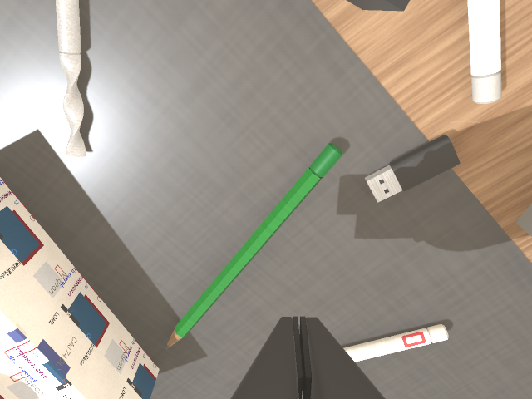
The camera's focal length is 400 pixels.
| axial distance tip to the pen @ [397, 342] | 0.05 metres. |
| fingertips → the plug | 0.08 metres. |
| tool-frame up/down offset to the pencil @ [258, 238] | 0.01 metres up. |
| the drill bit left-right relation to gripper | Left. |
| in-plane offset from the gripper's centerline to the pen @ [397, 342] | 0.06 metres right and 0.05 metres down. |
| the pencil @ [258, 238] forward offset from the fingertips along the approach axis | 0.05 metres. |
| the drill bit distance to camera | 0.16 metres. |
